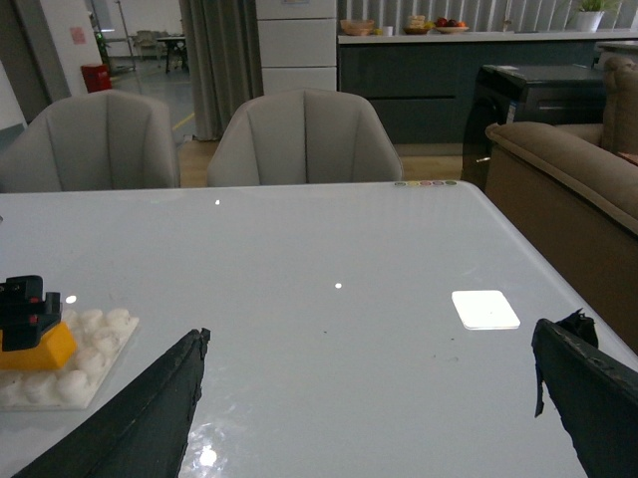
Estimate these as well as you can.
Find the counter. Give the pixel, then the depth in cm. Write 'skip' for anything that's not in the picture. (329, 240), 69.1 centimeters
